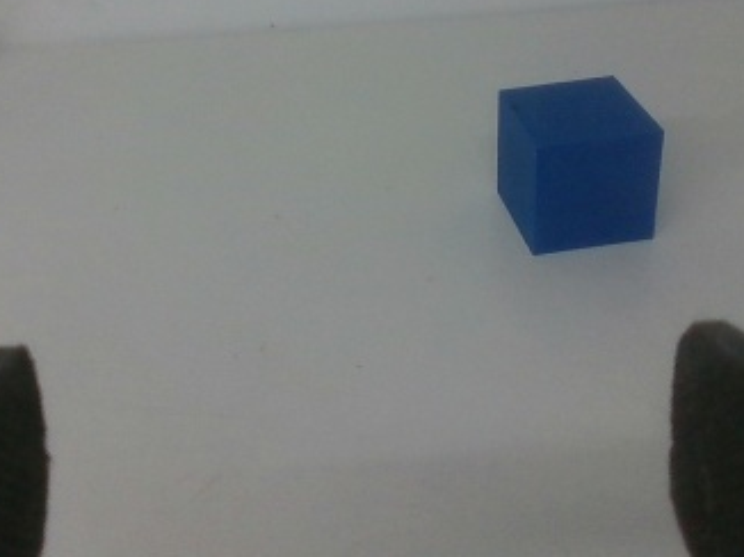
the blue cube width (meters) = 0.069
the blue cube depth value (meters) = 0.390
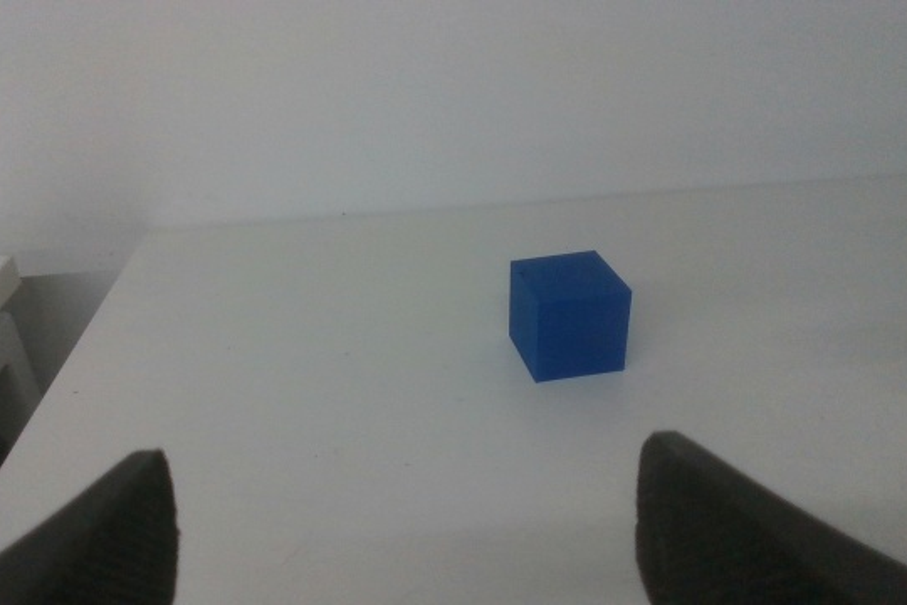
the blue cube depth value (meters) = 0.395
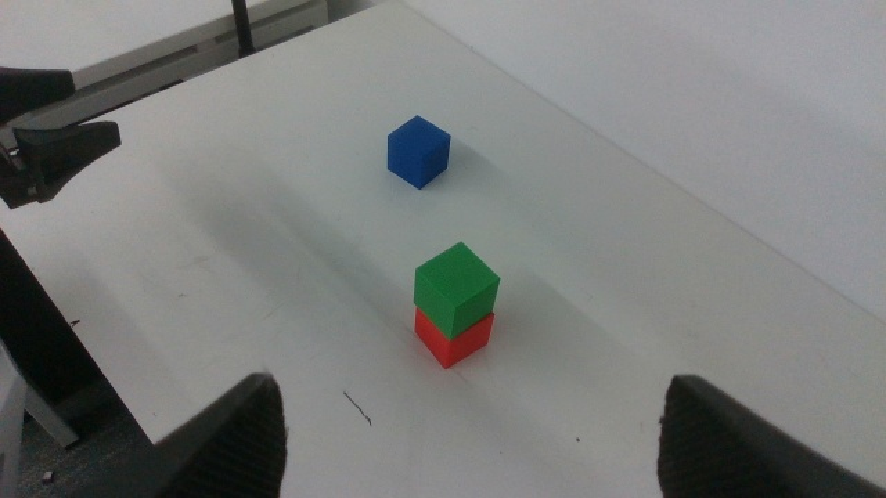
the green cube seen at column 457, row 282 depth value (meters) = 0.502
